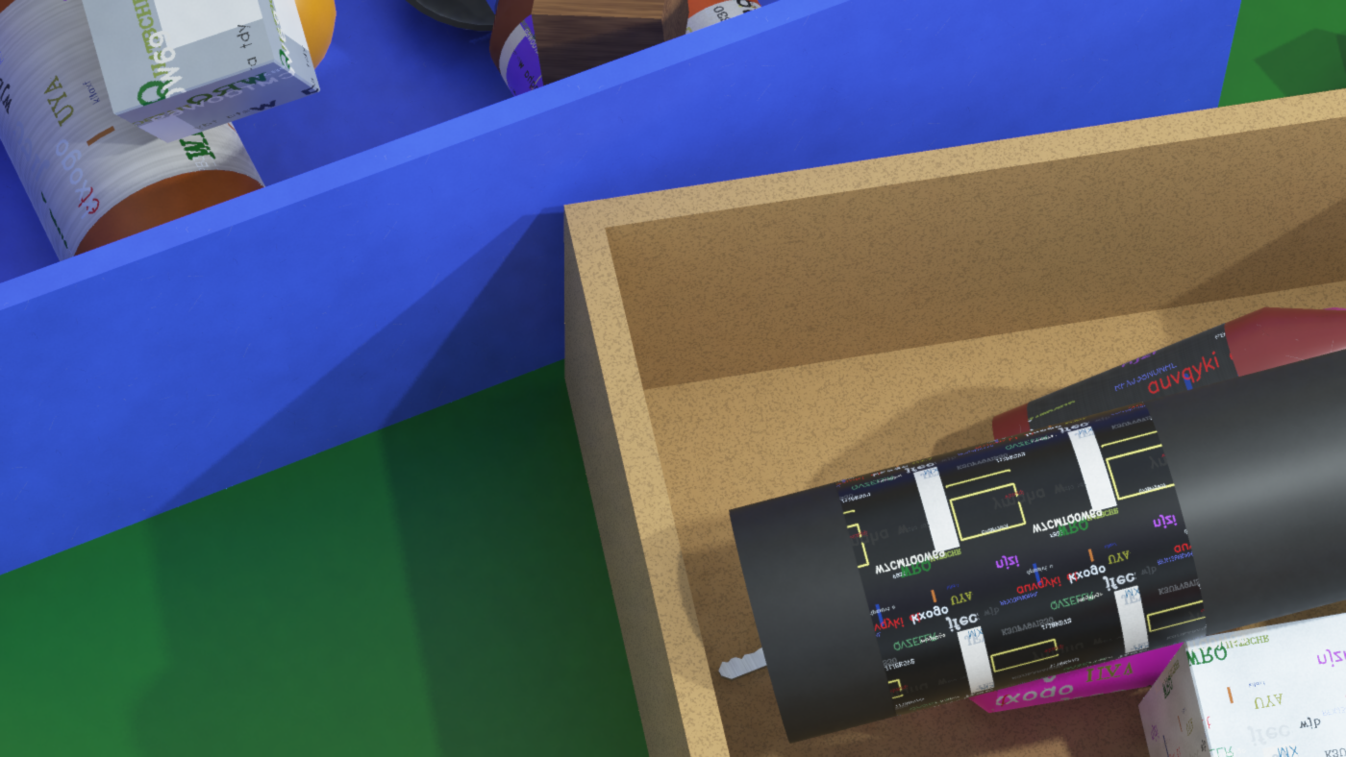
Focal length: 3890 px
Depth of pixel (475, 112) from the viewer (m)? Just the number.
1.47
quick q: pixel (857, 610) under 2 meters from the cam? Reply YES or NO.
YES
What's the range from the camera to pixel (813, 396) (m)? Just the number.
1.60
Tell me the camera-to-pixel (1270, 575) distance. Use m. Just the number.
1.38
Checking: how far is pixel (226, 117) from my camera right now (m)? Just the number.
1.53
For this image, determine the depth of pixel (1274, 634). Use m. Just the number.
1.42
